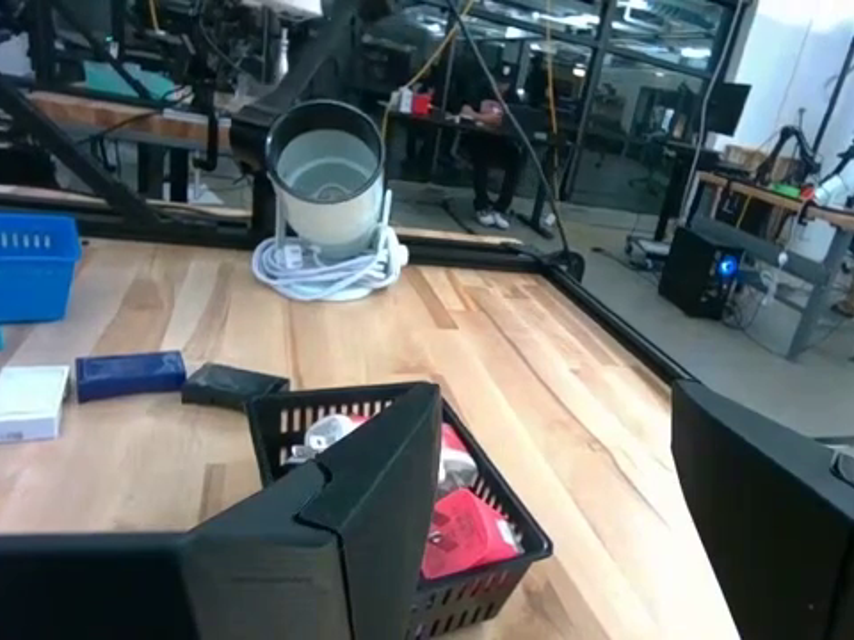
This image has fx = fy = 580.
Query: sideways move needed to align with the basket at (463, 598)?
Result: left by 3.3 cm
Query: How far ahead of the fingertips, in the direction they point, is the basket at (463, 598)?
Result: 9.8 cm
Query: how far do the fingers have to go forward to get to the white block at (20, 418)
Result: 18.6 cm
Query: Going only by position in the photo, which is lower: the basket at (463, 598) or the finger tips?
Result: the basket at (463, 598)
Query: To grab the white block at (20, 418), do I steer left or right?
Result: left
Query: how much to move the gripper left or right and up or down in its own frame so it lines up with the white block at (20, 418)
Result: left by 28.9 cm, then down by 11.0 cm
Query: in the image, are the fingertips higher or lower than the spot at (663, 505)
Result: higher
